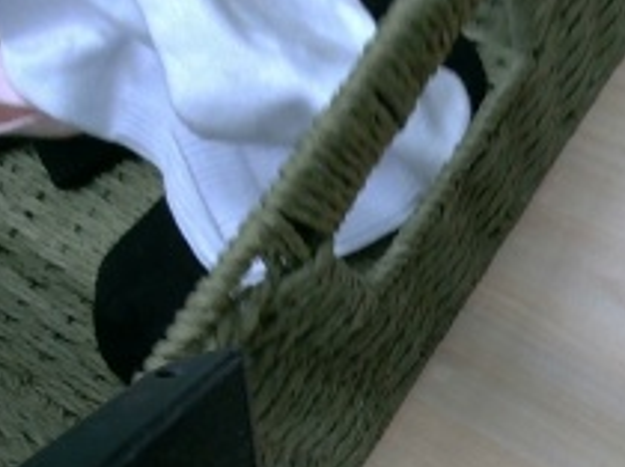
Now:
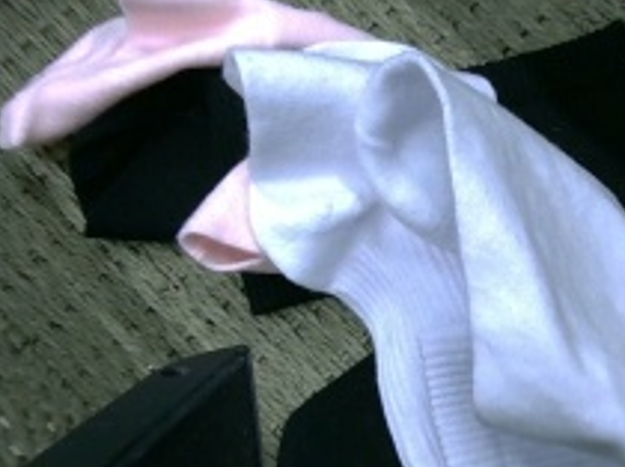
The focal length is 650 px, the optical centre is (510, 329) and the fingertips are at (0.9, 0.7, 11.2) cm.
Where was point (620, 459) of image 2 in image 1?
[305, 108]
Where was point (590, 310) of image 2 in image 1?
[274, 20]
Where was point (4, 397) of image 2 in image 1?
out of view
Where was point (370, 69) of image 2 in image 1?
out of view
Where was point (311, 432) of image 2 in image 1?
[121, 266]
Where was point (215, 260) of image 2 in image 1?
out of view
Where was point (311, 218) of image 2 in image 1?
[55, 53]
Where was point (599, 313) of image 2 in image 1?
[287, 25]
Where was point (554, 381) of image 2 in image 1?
[226, 57]
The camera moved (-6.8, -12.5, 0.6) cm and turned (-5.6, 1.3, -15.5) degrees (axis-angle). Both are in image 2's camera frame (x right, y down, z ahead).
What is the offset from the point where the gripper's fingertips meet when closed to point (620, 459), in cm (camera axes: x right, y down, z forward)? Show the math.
Match in image 1: (305, 108)
Lens distortion: small
Corrected for the turn = (305, 108) rotated by (5.6, -1.3, 15.5) degrees = (358, -19)
Shift in y = -19 - 459 = -478 px
Pixels from centre = -19 - 329 = -348 px
Depth = (focal length × move down - pixels from centre × move ahead) / shift = (650 × (-12.5) - (-348) × 0.6) / (-478) = (-8125 - (-208.8)) / (-478) = -7916.2 / (-478) = 16.6 cm
Right of the camera = (x - centre x) × depth / focal length = (620 - 510) × 16.6 / 650 = 2.8 cm
Down from the camera = (y - centre y) × depth / focal length = (459 - 329) × 16.6 / 650 = 3.3 cm
Offset = (right, down, depth) - fingertips = (2.8, 3.3, 16.6) - (0.9, 0.7, 11.2) = (1.9, 2.6, 5.4) cm
Between the fingers? no
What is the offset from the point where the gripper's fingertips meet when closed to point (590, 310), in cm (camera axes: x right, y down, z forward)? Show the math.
Match in image 1: (274, 20)
Lens distortion: small
Corrected for the turn = (274, 20) rotated by (5.6, -1.3, 15.5) degrees = (349, -123)
Shift in y = -123 - 310 = -433 px
Pixels from centre = -123 - 329 = -452 px
Depth = (focal length × move down - pixels from centre × move ahead) / shift = (650 × (-12.5) - (-452) × 0.6) / (-433) = (-8125 - (-271.2)) / (-433) = -7853.8 / (-433) = 18.1 cm
Right of the camera = (x - centre x) × depth / focal length = (590 - 510) × 18.1 / 650 = 2.2 cm
Down from the camera = (y - centre y) × depth / focal length = (310 - 329) × 18.1 / 650 = -0.5 cm
Offset = (right, down, depth) - fingertips = (2.2, -0.5, 18.1) - (0.9, 0.7, 11.2) = (1.3, -1.2, 6.9) cm
Between the fingers? no
